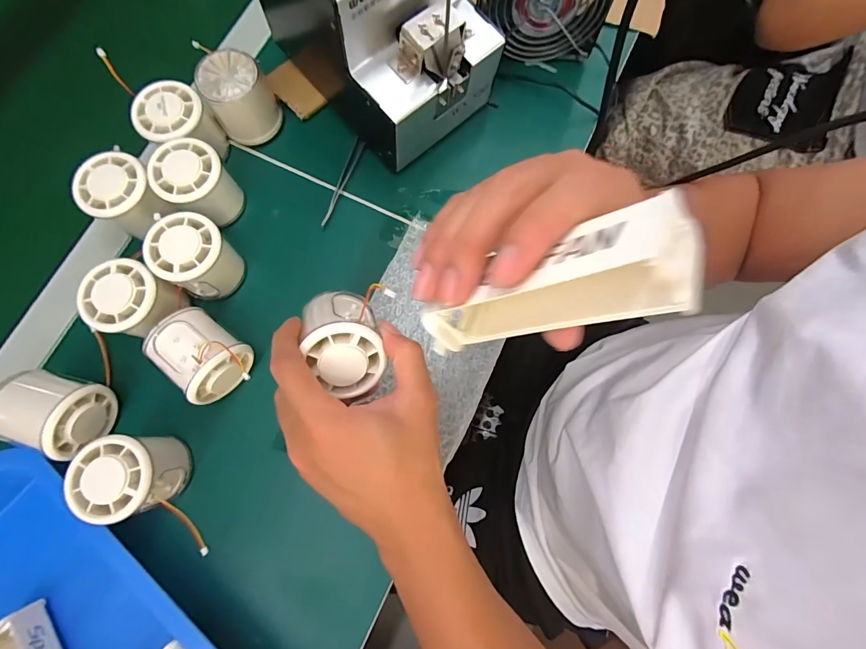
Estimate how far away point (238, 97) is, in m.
0.35
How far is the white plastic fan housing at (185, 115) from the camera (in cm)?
36.8
